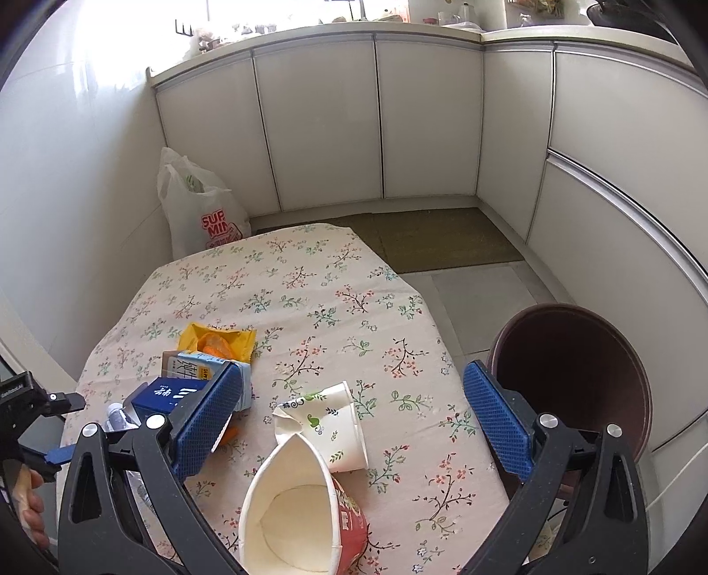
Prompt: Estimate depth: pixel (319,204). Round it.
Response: It's about 1.03 m away.

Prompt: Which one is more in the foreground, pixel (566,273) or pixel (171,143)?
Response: pixel (566,273)

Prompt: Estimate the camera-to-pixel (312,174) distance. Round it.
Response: Approximately 0.94 m.

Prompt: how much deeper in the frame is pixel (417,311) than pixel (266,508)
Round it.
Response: Pixel (417,311) is farther by 0.19 m.

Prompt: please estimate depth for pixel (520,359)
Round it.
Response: Roughly 0.34 m from the viewpoint.

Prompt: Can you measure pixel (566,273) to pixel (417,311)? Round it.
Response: My estimate is 0.53 m.

